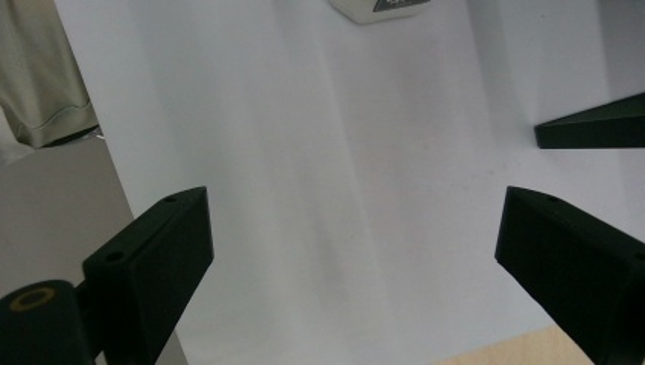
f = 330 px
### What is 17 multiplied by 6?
It is 102.

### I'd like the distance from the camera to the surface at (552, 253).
Approximately 7.7 cm

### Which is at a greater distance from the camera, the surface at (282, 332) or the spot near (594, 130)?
The surface at (282, 332)

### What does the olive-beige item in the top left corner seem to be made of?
It seems to be made of fabric.

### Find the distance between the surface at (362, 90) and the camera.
Approximately 19.7 cm

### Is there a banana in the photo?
No, there isn't.

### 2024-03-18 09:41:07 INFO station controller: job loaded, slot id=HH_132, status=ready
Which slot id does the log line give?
The slot id in the log line is HH_132.

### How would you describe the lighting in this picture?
The lighting is dim and soft, with faint shadows across the white surface.

